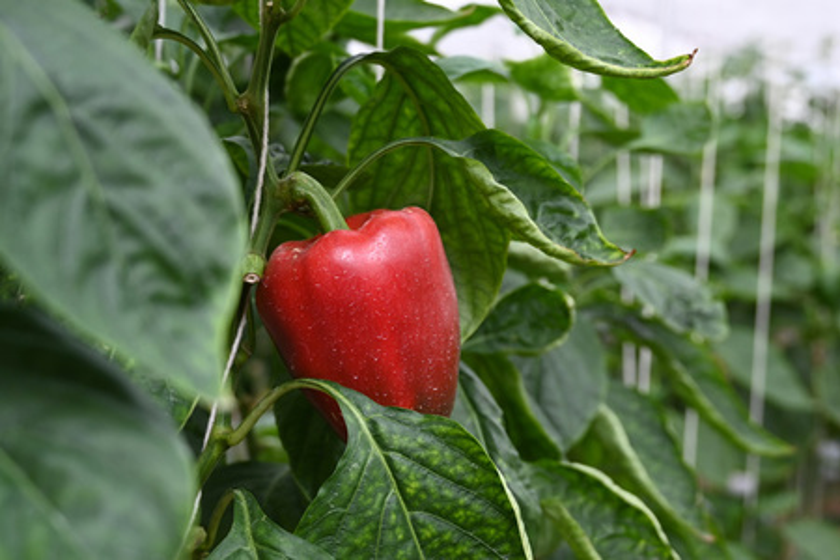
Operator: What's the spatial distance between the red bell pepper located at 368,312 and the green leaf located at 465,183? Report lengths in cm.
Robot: 11.2 cm
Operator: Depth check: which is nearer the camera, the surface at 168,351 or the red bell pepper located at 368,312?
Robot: the surface at 168,351
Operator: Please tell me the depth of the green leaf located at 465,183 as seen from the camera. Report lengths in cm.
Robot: 77.9 cm
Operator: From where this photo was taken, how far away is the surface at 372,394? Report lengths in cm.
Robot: 70.7 cm
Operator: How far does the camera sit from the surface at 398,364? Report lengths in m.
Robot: 0.705 m
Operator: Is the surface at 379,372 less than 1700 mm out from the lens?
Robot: yes
